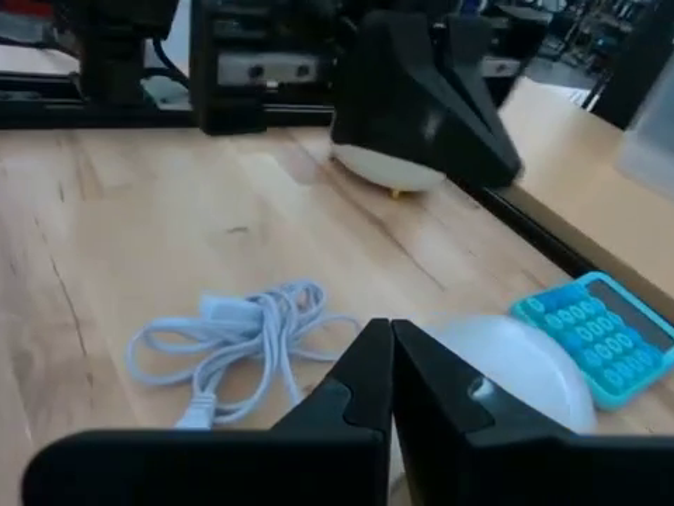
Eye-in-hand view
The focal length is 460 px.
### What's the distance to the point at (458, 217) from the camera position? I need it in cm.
52.2

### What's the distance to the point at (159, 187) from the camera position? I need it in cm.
39.4

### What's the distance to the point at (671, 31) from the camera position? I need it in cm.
104.5

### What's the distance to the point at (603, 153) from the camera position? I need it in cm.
91.0

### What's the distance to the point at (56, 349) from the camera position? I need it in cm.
25.3

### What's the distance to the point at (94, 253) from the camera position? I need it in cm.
31.5

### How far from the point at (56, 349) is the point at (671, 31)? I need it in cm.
135.9

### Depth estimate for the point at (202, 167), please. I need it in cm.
43.8

